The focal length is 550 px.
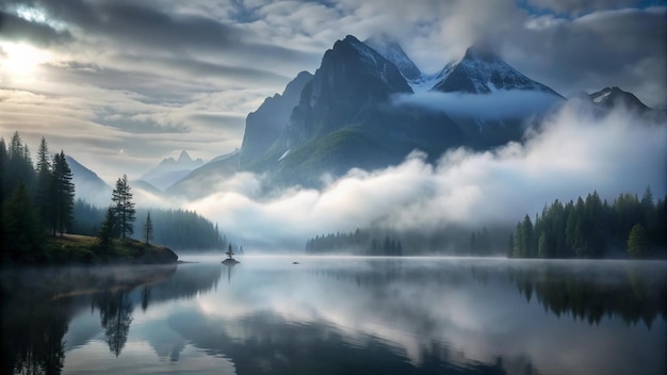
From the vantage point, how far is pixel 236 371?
3231 cm

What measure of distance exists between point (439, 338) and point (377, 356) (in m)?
8.98

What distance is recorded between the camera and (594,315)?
56.1 m

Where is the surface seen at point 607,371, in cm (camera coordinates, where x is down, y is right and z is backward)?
(1140, 1701, -3397)

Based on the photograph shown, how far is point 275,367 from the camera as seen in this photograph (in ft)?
110

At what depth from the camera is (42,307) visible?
179ft

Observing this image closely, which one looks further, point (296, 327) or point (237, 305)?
point (237, 305)

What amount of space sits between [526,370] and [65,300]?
50097 millimetres

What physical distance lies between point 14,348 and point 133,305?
88.7 feet

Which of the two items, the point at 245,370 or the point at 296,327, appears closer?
the point at 245,370

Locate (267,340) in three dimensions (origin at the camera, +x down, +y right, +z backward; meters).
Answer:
(11.79, -5.05, -42.25)

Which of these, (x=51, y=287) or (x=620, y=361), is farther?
(x=51, y=287)

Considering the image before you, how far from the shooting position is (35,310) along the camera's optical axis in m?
51.8

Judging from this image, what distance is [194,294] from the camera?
76688mm

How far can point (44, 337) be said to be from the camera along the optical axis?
3944cm

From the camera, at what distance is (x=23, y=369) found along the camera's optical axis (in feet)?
99.0

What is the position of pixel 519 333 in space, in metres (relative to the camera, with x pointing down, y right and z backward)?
(12.39, 15.73, -46.34)

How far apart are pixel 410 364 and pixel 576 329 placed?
859 inches

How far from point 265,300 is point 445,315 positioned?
25382 millimetres

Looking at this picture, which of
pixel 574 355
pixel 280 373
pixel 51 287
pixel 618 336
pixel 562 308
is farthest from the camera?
pixel 51 287

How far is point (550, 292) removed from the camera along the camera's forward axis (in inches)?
3095

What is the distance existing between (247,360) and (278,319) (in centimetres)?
1925

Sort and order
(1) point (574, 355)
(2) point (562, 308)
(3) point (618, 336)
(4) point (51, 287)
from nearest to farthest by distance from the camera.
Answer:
(1) point (574, 355), (3) point (618, 336), (2) point (562, 308), (4) point (51, 287)
